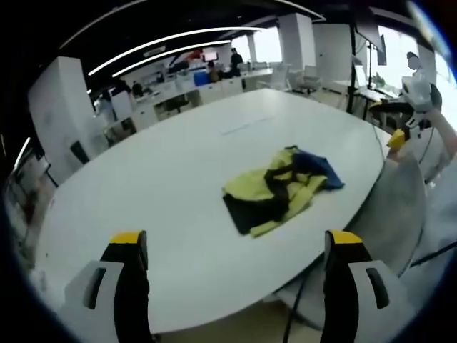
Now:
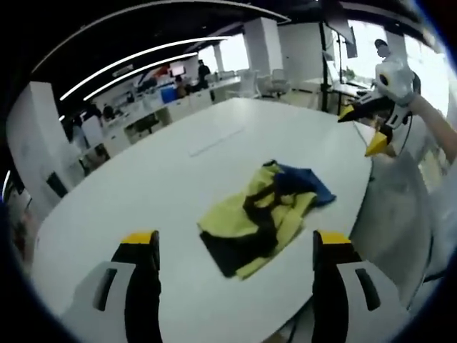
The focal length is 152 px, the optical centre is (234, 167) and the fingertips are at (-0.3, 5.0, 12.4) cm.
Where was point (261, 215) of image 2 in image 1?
[278, 185]
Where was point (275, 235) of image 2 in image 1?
[287, 204]
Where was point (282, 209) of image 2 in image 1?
[296, 185]
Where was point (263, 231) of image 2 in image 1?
[278, 200]
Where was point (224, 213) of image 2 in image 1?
[247, 180]
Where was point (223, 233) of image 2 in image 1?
[244, 196]
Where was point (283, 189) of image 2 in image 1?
[299, 168]
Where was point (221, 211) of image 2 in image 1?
[244, 179]
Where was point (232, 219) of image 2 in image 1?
[253, 186]
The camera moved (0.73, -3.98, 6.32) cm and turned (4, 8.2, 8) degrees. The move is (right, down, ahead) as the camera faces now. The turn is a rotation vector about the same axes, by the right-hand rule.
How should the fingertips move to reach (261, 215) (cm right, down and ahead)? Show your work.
Match in image 1: (278, 185)
Lens distortion: small
With the camera's turn undone = (278, 185) rotated by (-4, -8.2, -8) degrees = (258, 190)
Disparity in y = 190 − 215 = -25 px
Pixels from centre = 190 − 167 = 23 px
Depth = (focal length × move down − pixels from centre × move ahead) ÷ disparity = (152 × (-3.98) − 23 × 6.32) ÷ (-25) = (-604.96 − 145.36) ÷ (-25) = -750.32 ÷ (-25) = 30.0 cm
Right of the camera ≈ 5.6 cm
Down from the camera ≈ 9.8 cm
From the fingertips = (right, down, depth) − fingertips = (5.6, 9.8, 30.0) − (-0.3, 5.0, 12.4) = (5.9, 4.8, 17.6) cm
Between the fingers? no
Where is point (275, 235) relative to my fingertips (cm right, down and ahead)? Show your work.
Match in image 1: (287, 204)
Lens distortion: too large to triangulate
Estimated depth ≈ 25.6 cm
Right of the camera ≈ 7.6 cm
Down from the camera ≈ 12.6 cm
From the fingertips = (right, down, depth) − fingertips = (7.6, 12.6, 25.6) − (-0.3, 5.0, 12.4) = (7.9, 7.6, 13.2) cm
Between the fingers? no
